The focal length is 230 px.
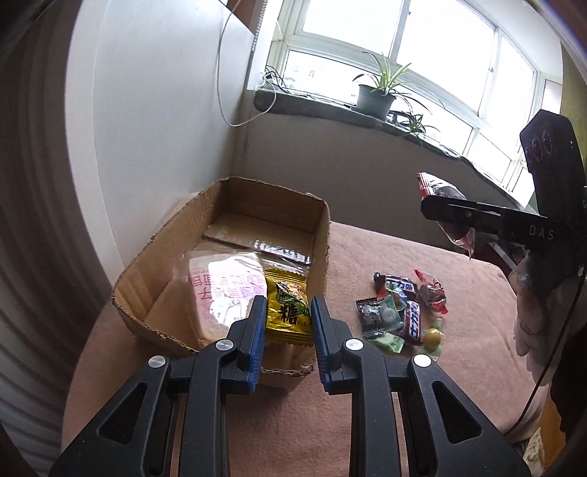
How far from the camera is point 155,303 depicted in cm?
20.1

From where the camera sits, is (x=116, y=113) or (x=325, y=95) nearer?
(x=116, y=113)

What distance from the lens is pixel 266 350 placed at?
0.638ft

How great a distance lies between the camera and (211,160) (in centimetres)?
52.6

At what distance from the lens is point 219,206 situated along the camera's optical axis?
1.114ft

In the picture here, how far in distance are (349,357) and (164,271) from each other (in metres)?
0.21

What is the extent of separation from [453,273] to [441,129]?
5.035 ft

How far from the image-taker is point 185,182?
0.41 meters

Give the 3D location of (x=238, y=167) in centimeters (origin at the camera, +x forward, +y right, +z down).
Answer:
(77.9, -18.5, -28.1)

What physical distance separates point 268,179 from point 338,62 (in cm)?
105.3

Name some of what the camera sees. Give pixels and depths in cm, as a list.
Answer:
- cardboard box [154,257]: 19.9 cm
- bench [367,257]: 35.2 cm
- potted plant [376,94]: 63.5 cm
- yellow candy packet [287,311]: 11.7 cm

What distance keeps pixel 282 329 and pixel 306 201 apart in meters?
0.25

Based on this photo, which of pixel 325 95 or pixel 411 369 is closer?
pixel 411 369

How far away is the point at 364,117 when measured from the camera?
2.122 ft

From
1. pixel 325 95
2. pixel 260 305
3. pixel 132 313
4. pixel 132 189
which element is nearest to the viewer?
pixel 260 305

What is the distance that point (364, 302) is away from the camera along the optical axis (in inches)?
10.52

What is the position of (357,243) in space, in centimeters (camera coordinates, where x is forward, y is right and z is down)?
(37.5, 11.6, -0.1)

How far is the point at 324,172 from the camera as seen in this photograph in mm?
777
